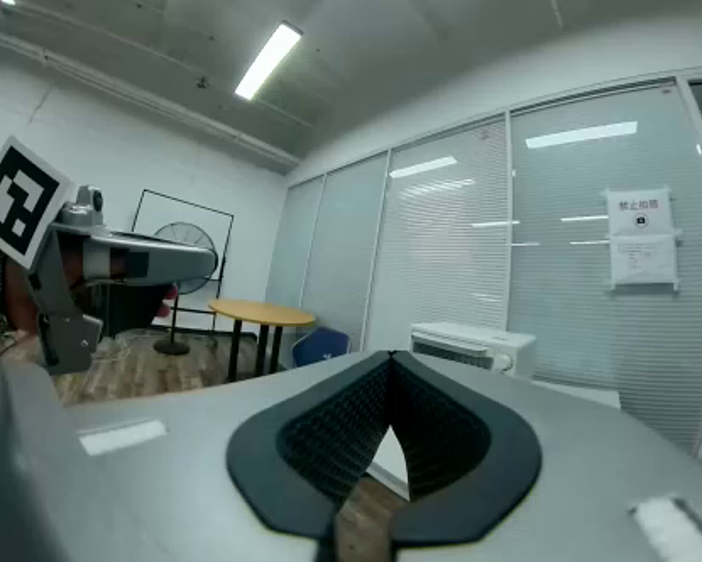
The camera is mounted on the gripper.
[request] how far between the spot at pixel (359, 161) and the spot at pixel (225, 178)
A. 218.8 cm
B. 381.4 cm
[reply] A. 218.8 cm
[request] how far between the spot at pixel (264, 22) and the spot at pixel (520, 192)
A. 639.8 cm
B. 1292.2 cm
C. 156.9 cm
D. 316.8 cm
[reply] D. 316.8 cm
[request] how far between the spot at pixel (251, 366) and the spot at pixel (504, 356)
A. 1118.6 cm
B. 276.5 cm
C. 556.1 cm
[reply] B. 276.5 cm
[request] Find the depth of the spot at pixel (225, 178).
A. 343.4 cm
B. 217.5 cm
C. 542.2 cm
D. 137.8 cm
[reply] A. 343.4 cm
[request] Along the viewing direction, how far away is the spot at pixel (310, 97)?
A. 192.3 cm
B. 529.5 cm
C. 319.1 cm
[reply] C. 319.1 cm
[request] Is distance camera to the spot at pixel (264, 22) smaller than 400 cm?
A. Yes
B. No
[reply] A. Yes
